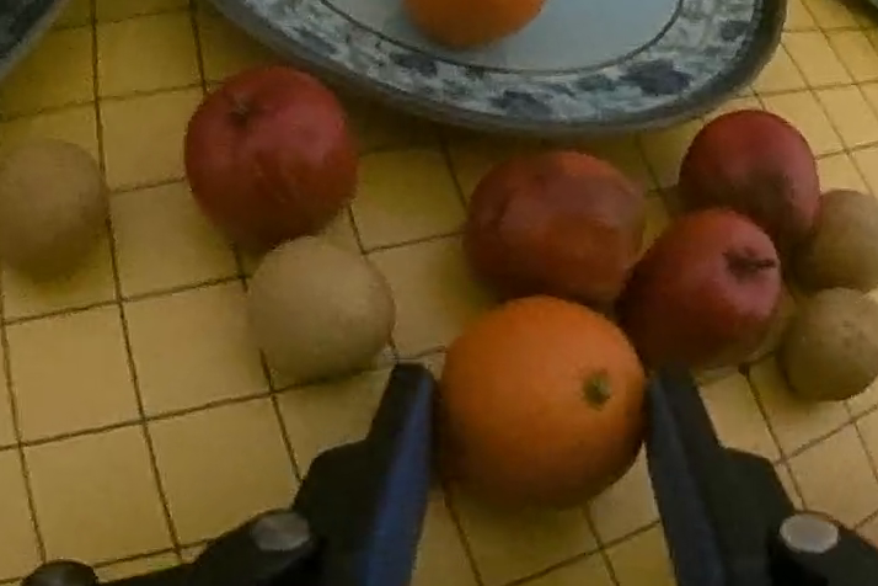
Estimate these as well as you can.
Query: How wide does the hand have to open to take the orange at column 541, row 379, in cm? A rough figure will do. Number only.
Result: 3
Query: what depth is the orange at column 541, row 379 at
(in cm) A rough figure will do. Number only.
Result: 11
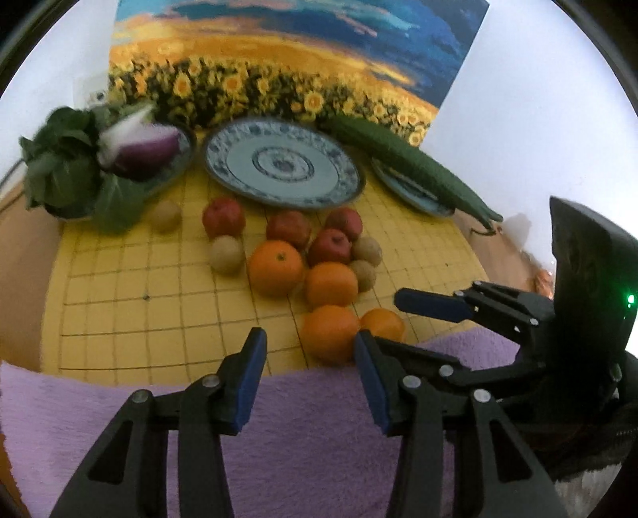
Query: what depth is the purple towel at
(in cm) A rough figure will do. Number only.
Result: 11
